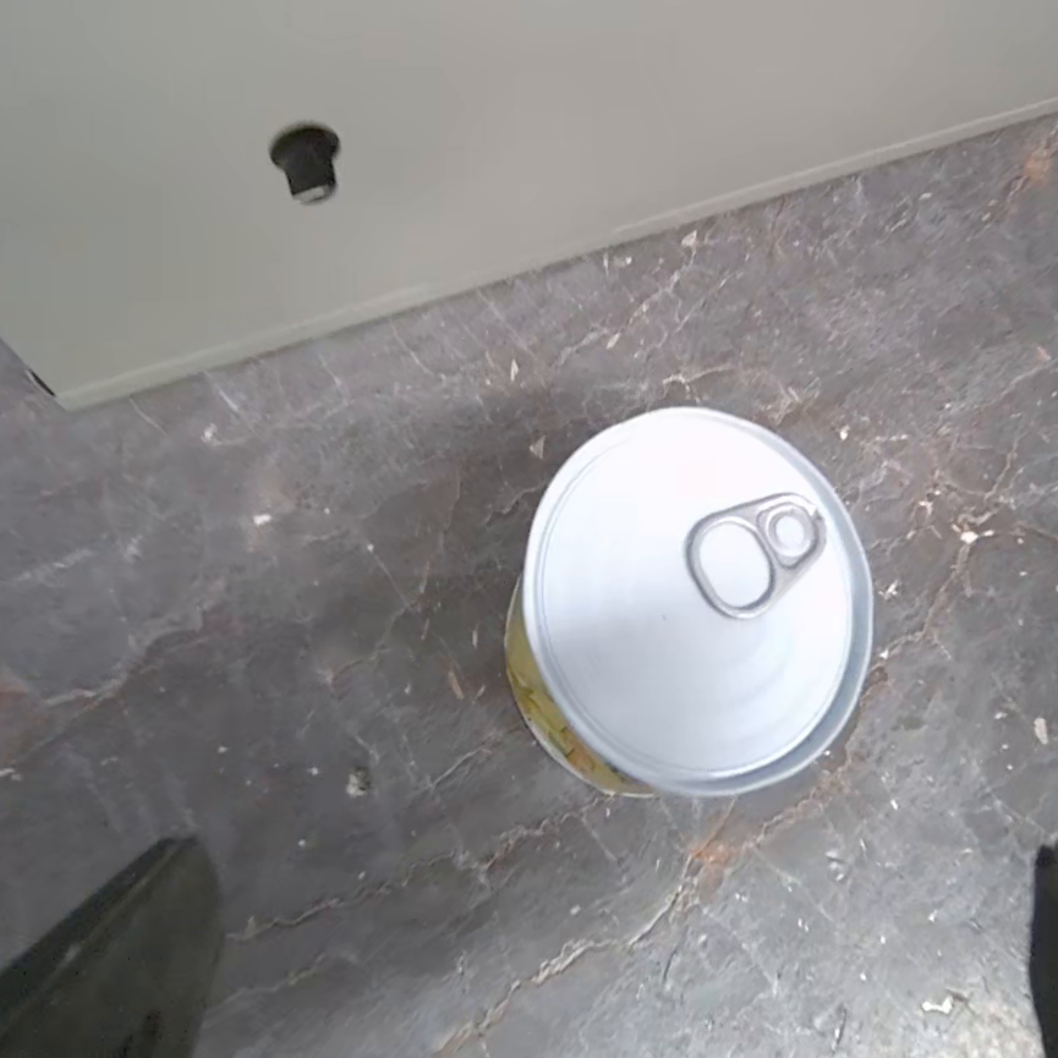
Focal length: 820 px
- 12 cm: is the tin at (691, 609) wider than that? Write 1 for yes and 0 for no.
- 0
